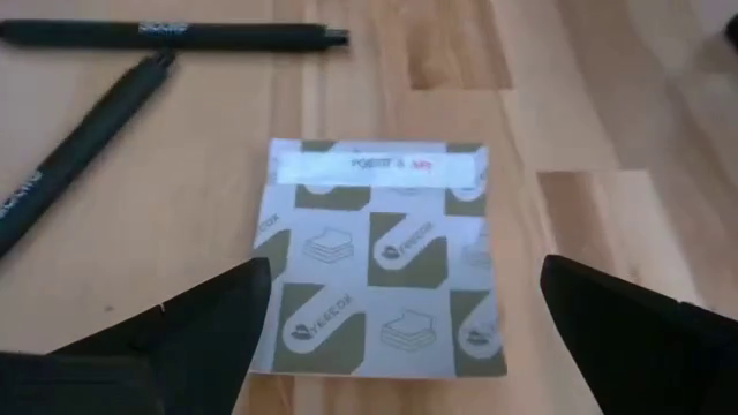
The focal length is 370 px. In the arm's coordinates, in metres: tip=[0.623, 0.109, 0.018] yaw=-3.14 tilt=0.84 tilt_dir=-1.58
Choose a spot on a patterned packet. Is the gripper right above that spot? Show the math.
Patterned packet: pixel (381, 264)
Where the gripper would land: (410, 277)
Gap right in the image ≈ -0.009 m
Gap up in the image ≈ 0.004 m
Image right, in the arm's axes = (cos(yaw), sin(yaw)) = (cos(-3.14), sin(-3.14)) = (-1.000, -0.002)
Image up, in the arm's axes = (-sin(yaw), cos(yaw)) = (0.002, -1.000)
Move = gap right * image right + gap up * image up = -0.009 * (-1.000, -0.002) + 0.004 * (0.002, -1.000) = (0.009, -0.004) m
Goal = tip + move = (0.623, 0.109) + (0.009, -0.004) = (0.632, 0.105) m
Distance to move = sqrt(0.009^2 + (-0.004)^2) = 0.010 m
Lined up (within 0.02 m)? 0.010 < 0.02, so yes
